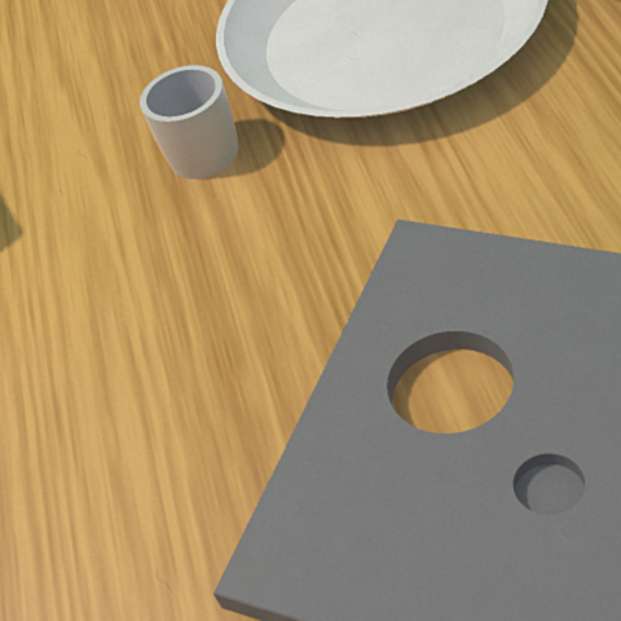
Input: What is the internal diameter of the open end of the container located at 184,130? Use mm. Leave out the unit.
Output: 27
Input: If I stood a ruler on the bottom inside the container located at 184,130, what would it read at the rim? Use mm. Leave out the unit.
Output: 28
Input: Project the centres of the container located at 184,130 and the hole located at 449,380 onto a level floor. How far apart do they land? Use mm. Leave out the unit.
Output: 160
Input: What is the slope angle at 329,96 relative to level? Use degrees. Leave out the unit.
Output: 0
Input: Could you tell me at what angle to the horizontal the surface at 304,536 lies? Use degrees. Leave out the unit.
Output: 0
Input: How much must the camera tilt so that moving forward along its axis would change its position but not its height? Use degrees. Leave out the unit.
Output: 48
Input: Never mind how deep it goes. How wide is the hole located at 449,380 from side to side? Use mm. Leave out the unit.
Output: 38
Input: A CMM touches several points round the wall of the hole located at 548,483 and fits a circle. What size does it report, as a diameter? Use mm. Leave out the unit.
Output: 20
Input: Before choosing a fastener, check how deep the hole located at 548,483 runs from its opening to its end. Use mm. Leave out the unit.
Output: 6
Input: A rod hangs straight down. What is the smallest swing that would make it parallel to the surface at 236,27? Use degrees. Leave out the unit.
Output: 48
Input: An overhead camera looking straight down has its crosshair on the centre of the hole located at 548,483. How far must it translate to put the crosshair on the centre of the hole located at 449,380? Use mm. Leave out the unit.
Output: 47
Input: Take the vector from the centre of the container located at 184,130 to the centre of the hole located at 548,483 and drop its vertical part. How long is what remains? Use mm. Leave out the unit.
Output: 206
